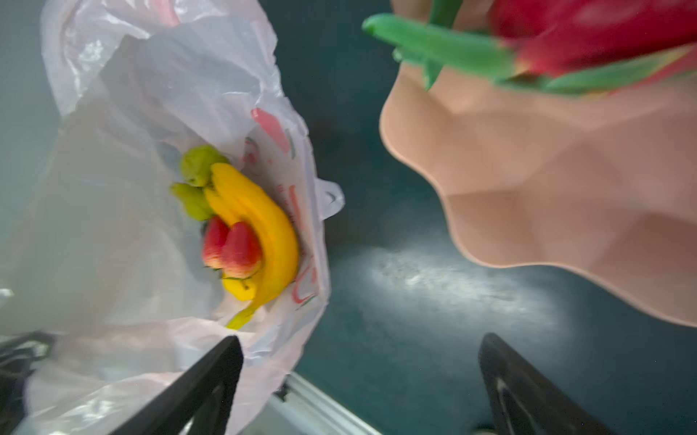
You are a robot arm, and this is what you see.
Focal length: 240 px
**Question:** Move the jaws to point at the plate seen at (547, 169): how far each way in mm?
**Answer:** right 135, then up 38

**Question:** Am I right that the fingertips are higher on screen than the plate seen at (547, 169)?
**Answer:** no

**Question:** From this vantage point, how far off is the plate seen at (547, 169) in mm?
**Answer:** 174

